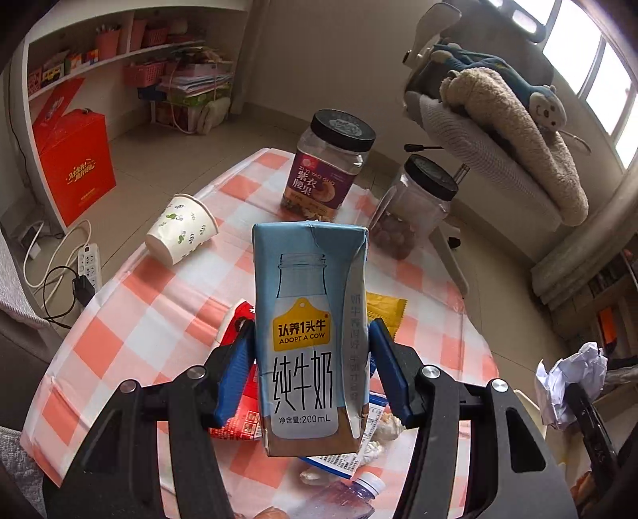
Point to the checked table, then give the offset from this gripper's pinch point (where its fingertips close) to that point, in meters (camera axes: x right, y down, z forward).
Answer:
(132, 318), offset (-0.220, 0.031, 0.103)

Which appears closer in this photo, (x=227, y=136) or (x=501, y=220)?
(x=227, y=136)

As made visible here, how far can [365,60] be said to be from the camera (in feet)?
2.693

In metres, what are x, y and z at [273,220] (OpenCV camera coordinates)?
(-0.066, -0.072, 0.394)

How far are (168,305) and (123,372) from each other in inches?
4.10

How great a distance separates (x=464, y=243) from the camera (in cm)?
108.1

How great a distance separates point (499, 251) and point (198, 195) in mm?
1559

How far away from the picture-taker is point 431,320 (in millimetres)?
367

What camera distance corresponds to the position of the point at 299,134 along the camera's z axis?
47.73 inches

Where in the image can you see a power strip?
(89,264)

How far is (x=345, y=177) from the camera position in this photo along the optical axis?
334 millimetres

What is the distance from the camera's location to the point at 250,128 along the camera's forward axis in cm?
112.1

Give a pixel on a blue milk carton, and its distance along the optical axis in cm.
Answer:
(310, 339), 9.7 cm

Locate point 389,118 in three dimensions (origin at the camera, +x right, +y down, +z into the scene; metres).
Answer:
(0.371, -0.714, 1.009)

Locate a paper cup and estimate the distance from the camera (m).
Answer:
(182,227), 0.276 m

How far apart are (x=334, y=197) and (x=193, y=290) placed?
24.2 centimetres

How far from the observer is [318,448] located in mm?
84

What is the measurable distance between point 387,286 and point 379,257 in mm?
57

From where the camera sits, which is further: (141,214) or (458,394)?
(141,214)

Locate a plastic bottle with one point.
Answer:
(351, 495)

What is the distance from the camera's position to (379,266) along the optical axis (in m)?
0.402

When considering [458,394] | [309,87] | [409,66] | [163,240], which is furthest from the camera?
[309,87]
